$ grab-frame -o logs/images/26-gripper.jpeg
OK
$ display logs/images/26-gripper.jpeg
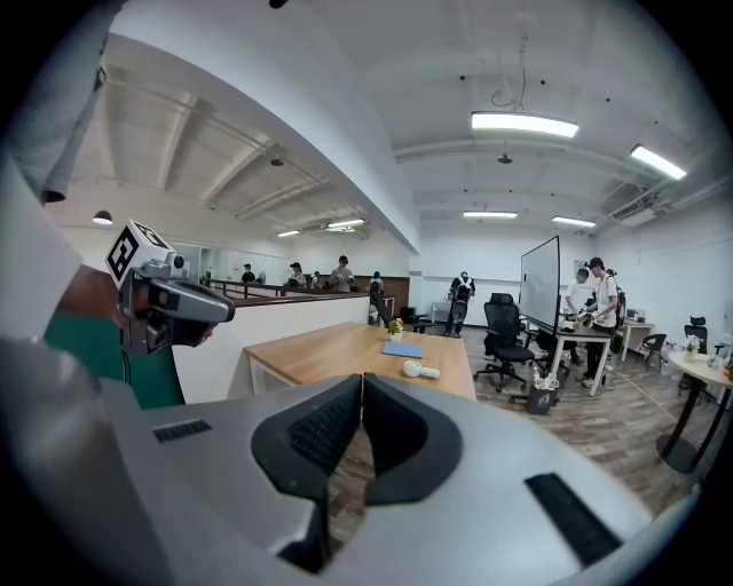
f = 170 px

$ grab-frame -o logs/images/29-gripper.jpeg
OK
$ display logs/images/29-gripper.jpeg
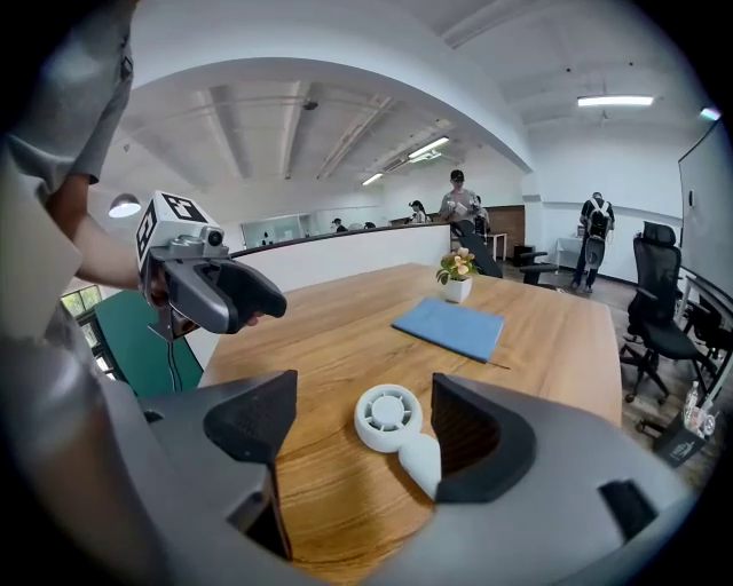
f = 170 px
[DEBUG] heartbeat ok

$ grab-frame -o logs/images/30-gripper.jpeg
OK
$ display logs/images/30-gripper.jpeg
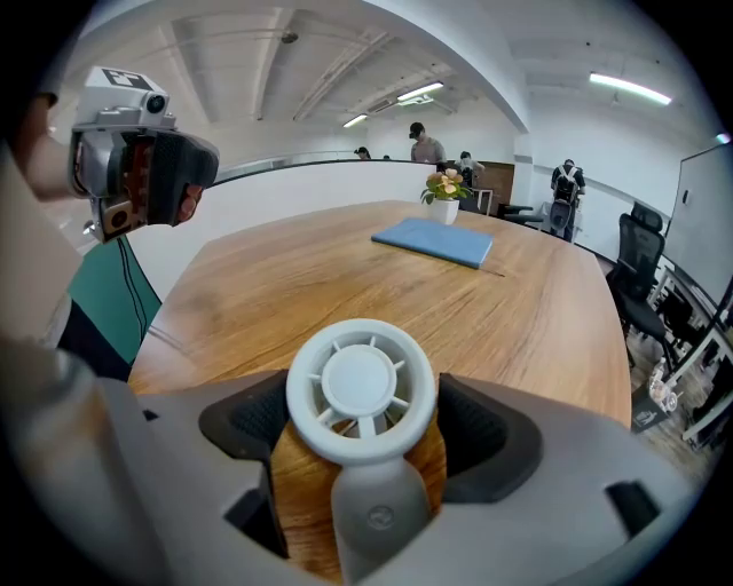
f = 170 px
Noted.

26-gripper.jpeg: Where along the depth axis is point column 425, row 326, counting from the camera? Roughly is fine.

1.8 metres

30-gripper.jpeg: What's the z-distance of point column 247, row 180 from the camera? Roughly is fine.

0.5 metres

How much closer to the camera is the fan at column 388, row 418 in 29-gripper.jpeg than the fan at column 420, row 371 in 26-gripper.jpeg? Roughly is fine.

0.5 metres

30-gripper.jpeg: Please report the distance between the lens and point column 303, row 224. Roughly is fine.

0.6 metres

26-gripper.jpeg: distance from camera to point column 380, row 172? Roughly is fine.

2.2 metres

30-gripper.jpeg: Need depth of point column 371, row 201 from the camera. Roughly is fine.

0.9 metres

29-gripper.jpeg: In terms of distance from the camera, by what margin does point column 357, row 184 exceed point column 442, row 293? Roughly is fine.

5.0 metres

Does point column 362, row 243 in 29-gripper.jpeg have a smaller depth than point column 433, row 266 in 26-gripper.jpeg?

Yes

